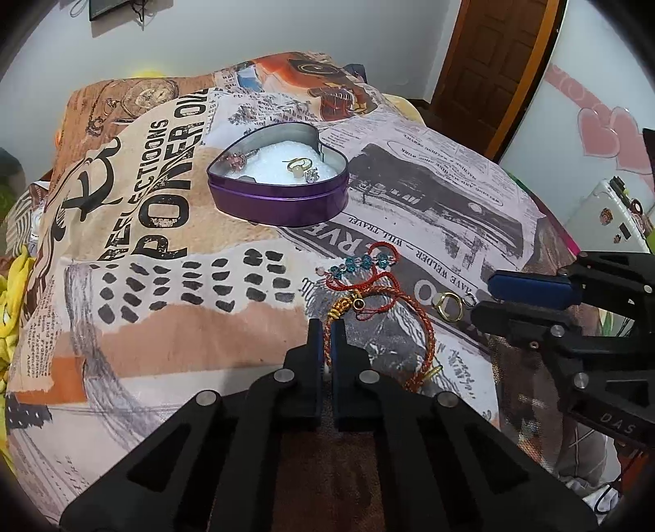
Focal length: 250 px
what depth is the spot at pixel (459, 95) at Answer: 142.6 cm
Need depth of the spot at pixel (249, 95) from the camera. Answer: 26.4 cm
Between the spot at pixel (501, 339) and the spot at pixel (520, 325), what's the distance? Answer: 4.2 cm
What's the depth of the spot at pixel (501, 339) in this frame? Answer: 12.2 cm
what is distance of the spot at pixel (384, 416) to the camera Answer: 6.0 cm
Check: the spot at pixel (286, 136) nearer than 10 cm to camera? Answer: no
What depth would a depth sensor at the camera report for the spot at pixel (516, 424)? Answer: 8.5 cm
